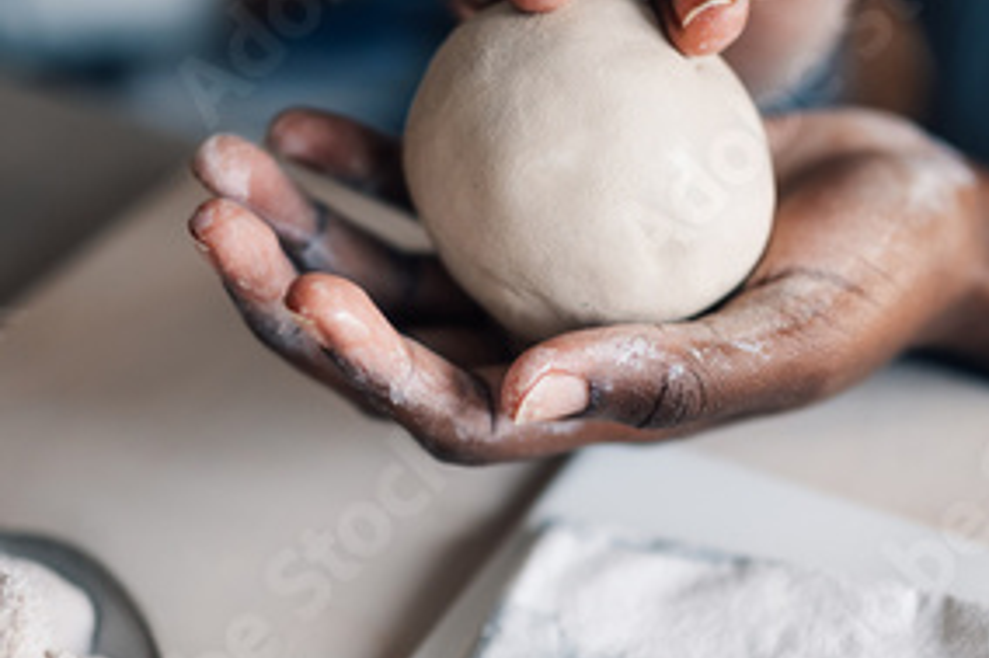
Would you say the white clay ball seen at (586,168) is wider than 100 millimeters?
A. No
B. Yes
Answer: A.
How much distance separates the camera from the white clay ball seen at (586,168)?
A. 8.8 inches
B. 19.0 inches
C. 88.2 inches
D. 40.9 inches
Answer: B.
